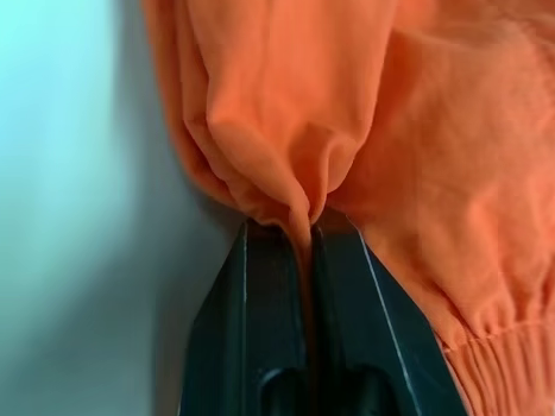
Range to pixel (292, 245)? Measure in cm. Digits only. Answer: 7.6
Range to the orange cloth at (411, 118)? Measure in cm. Digits only. Answer: 9.5
Range to pixel (452, 205)? Measure in cm. Digits only. Answer: 9.4
Range to pixel (310, 83)? Measure in cm. Digits only. Answer: 8.5
